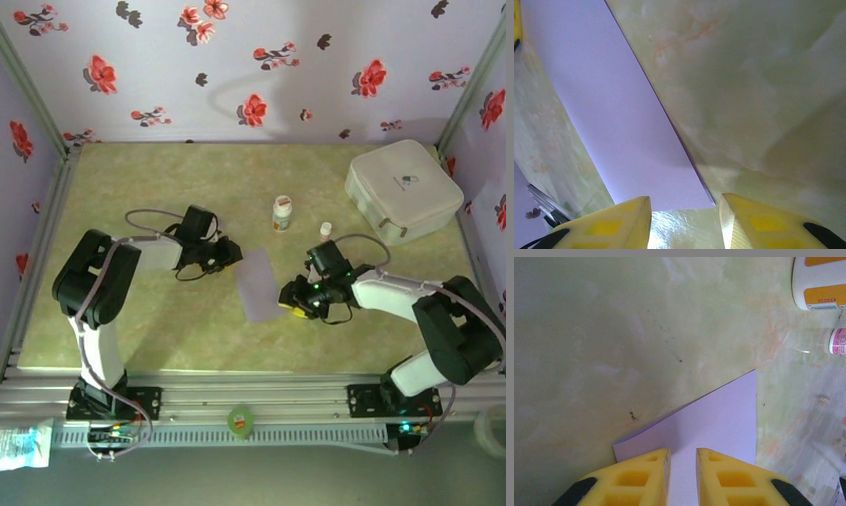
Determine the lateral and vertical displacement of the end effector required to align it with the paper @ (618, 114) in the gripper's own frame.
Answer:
41 millimetres left and 25 millimetres up
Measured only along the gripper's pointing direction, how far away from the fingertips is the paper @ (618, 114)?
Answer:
~48 millimetres
